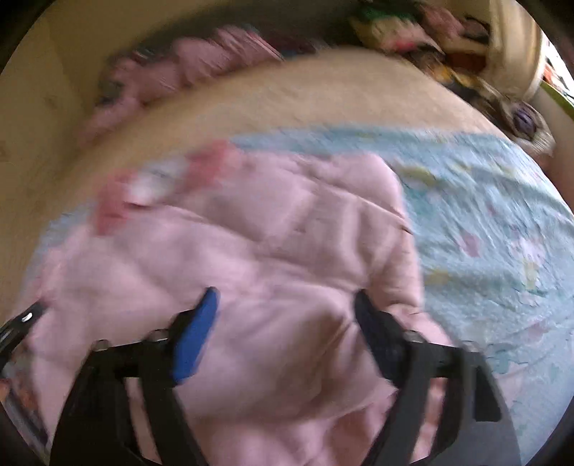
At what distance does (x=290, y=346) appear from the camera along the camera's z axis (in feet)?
0.334

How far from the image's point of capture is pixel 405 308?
4.03 inches

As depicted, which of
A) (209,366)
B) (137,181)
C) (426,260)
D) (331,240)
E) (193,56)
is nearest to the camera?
(209,366)

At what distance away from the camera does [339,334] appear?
0.324 ft

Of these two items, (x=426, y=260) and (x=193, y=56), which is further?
(x=193, y=56)

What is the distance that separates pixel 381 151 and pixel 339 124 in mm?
104

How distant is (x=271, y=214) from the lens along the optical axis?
0.488 ft

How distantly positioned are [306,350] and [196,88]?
1121mm

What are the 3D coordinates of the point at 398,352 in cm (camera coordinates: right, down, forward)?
(4.0, 4.1, 6.2)

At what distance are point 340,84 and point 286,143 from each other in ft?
1.137

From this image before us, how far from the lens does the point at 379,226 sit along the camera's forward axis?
131mm

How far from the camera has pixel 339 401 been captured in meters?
0.082

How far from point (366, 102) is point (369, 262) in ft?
1.301

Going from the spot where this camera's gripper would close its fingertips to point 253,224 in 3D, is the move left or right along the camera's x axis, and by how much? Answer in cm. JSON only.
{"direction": "left", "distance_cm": 2.3}

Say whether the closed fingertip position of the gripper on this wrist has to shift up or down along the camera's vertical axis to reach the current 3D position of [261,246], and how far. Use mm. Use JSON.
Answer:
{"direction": "up", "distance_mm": 29}

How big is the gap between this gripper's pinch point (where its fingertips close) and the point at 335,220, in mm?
55

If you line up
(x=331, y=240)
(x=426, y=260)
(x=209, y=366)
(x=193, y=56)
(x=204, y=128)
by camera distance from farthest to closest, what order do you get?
(x=193, y=56)
(x=204, y=128)
(x=426, y=260)
(x=331, y=240)
(x=209, y=366)

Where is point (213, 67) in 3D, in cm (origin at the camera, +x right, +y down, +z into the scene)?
(-33.1, -77.0, 75.2)

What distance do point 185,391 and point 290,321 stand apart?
0.242 feet

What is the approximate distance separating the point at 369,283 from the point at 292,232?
0.188ft

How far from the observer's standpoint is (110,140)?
0.703 meters

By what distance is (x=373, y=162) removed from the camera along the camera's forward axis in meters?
0.166

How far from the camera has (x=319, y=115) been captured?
1.150 feet

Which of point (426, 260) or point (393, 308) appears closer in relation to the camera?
point (393, 308)

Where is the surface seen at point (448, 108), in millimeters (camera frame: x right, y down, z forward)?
(372, -290, 332)

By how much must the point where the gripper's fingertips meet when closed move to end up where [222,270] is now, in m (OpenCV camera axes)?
(-0.040, -0.015, 0.001)

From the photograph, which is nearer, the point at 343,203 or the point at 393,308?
the point at 393,308
